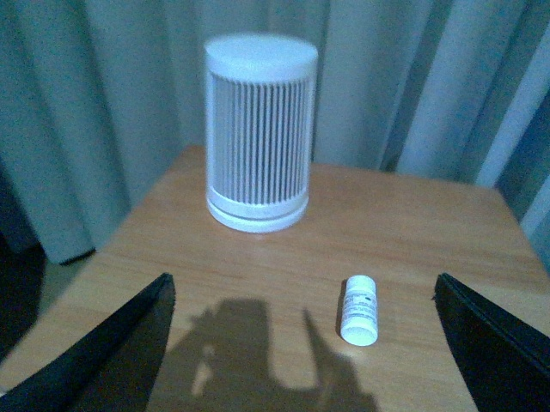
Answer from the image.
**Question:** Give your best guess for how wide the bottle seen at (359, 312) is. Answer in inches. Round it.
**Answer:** 1in.

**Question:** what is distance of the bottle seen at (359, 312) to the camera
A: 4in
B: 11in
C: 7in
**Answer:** B

